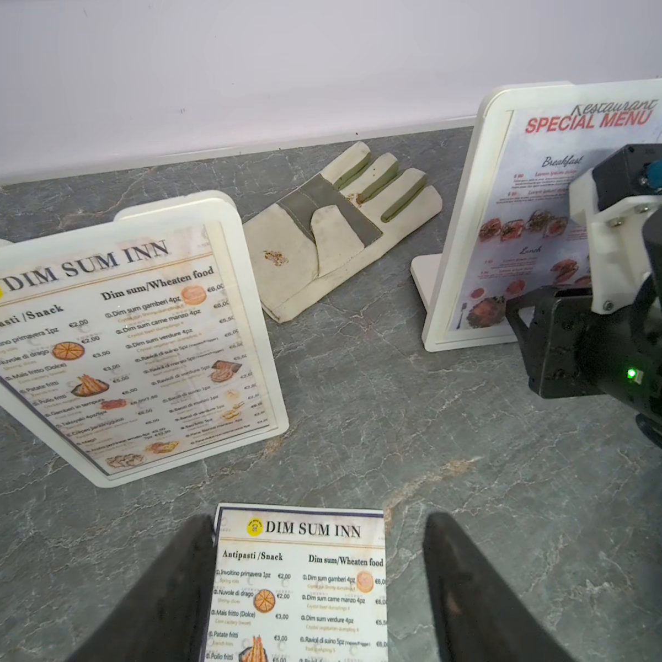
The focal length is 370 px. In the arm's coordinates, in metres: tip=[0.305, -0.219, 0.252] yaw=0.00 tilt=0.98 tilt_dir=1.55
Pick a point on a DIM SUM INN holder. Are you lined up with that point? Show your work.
DIM SUM INN holder: at (251, 309)
Where the gripper would land if lowered straight down: (303, 544)
Gap right in the image ≈ -0.034 m
Gap up in the image ≈ 0.120 m
Image right, in the arm's axes = (cos(yaw), sin(yaw)) = (cos(0.00), sin(0.00)) = (1.000, 0.000)
Image up, in the arm's axes = (-sin(yaw), cos(yaw)) = (0.000, 1.000)
Move = gap right * image right + gap up * image up = -0.034 * (1.000, 0.000) + 0.120 * (0.000, 1.000) = (-0.034, 0.120) m
New position = tip + move = (0.305, -0.219) + (-0.034, 0.120) = (0.271, -0.099) m
Distance to move = sqrt((-0.034)^2 + 0.120^2) = 0.125 m
Lined up (within 0.02 m)? 0.125 >= 0.02, so no
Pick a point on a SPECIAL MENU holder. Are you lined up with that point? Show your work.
SPECIAL MENU holder: at (467, 229)
Where the gripper would land if lowered straight down: (303, 544)
Gap right in the image ≈ 0.121 m
Gap up in the image ≈ 0.191 m
Image right, in the arm's axes = (cos(yaw), sin(yaw)) = (cos(0.00), sin(0.00)) = (1.000, 0.000)
Image up, in the arm's axes = (-sin(yaw), cos(yaw)) = (0.000, 1.000)
Move = gap right * image right + gap up * image up = 0.121 * (1.000, 0.000) + 0.191 * (0.000, 1.000) = (0.121, 0.191) m
New position = tip + move = (0.305, -0.219) + (0.121, 0.191) = (0.426, -0.028) m
Distance to move = sqrt(0.121^2 + 0.191^2) = 0.226 m
Lined up (within 0.02 m)? 0.226 >= 0.02, so no
